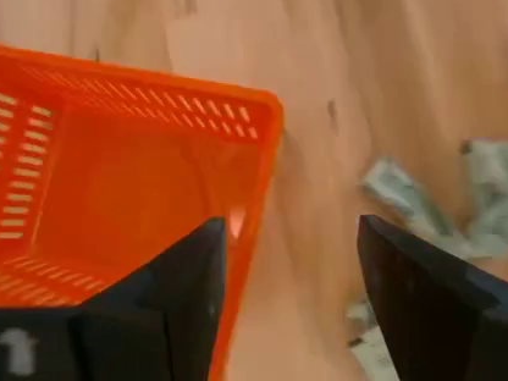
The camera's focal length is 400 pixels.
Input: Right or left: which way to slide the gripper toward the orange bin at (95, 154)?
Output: left
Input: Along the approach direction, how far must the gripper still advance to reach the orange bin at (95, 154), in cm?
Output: 11.9
